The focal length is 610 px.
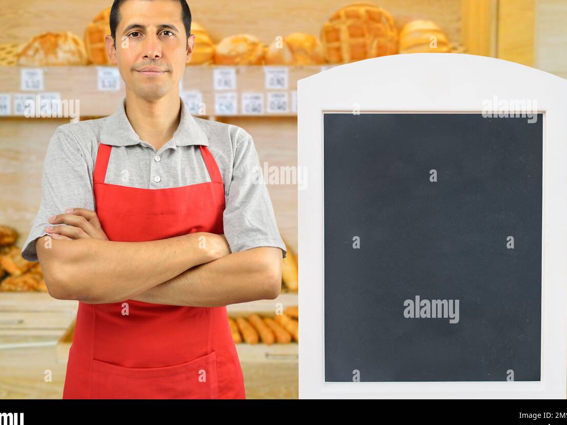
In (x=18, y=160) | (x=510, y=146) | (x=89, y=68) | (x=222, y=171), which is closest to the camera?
(x=510, y=146)

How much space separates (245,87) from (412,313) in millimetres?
1299

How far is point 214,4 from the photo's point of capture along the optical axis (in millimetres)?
2411

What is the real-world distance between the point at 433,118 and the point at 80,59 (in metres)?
1.60

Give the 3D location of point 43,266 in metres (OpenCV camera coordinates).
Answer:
(-0.42, 0.09, 1.05)

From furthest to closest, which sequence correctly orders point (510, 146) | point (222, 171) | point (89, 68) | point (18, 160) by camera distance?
point (18, 160)
point (89, 68)
point (222, 171)
point (510, 146)

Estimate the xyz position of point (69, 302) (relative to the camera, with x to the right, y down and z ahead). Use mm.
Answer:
(-767, 321, 2171)

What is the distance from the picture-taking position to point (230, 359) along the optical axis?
1.26m

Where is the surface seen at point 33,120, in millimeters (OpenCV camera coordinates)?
(-1022, -377, 2457)

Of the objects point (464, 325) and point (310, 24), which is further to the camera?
point (310, 24)

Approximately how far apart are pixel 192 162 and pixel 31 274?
1.38 metres

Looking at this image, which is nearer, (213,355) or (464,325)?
(464,325)

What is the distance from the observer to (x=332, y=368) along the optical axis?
3.29 feet

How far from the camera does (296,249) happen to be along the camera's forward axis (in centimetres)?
255

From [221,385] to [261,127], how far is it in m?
1.43

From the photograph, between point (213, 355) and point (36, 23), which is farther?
point (36, 23)

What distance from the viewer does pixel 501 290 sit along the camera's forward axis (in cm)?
100

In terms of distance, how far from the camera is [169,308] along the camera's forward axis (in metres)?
1.19

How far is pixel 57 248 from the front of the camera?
1035 mm

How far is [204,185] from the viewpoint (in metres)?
1.19

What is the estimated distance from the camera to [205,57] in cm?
222

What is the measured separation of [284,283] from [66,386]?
1147 mm

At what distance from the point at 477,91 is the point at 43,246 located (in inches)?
30.6
